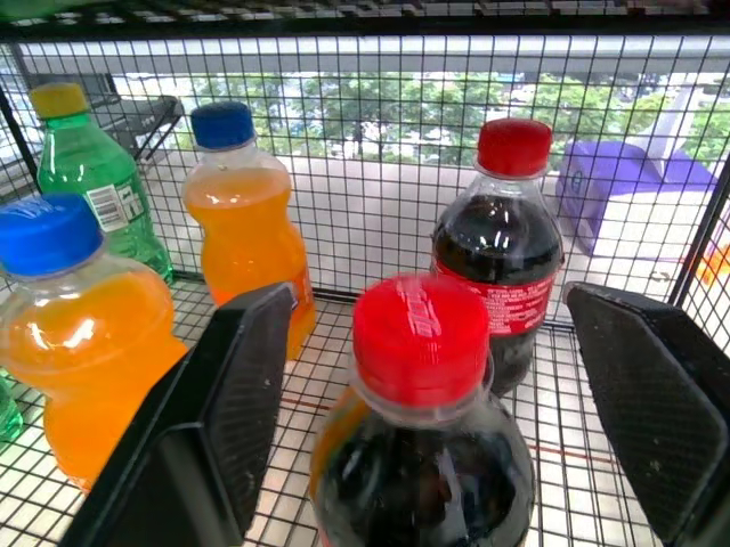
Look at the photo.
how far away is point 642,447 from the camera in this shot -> As far as I can tell, point 642,447 is 2.9 inches from the camera.
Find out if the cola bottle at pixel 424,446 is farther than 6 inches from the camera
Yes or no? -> no
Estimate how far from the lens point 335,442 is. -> Point 335,442 sits 4.1 inches from the camera.
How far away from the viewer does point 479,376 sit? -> The distance between the lens and point 479,376 is 3.7 inches.
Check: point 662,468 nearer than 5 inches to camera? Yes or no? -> yes
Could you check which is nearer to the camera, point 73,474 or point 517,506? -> Weighing point 73,474 against point 517,506 for camera distance, the nearer is point 517,506.
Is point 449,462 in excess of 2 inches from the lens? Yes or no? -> yes
